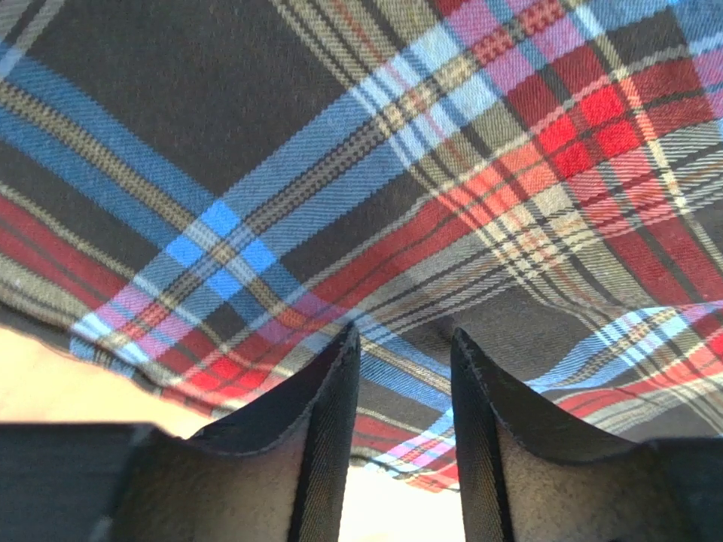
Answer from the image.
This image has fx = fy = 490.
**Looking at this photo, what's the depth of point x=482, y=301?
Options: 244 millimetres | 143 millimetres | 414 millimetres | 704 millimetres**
143 millimetres

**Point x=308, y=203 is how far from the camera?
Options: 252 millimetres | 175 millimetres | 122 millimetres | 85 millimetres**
122 millimetres

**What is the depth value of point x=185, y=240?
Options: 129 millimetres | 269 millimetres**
129 millimetres

